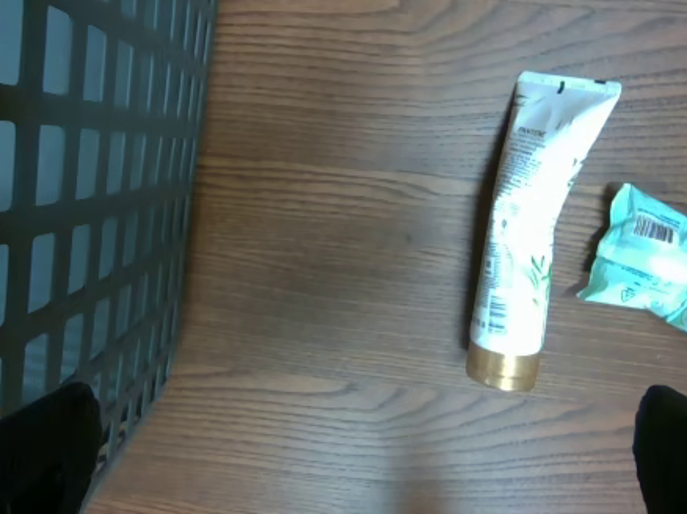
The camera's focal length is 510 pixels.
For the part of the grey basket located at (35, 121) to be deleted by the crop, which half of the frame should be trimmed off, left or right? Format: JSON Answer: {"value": "left"}
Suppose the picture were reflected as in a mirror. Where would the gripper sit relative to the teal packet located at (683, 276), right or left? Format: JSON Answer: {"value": "right"}
